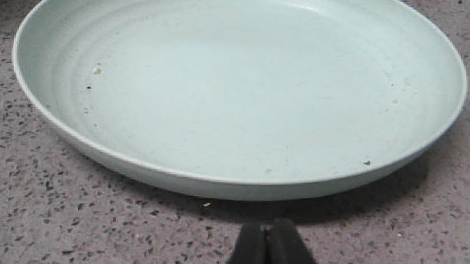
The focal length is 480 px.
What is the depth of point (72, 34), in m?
0.243
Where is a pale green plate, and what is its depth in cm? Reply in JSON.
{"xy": [237, 73], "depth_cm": 24.9}
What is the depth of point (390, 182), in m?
0.200
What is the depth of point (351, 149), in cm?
21.0
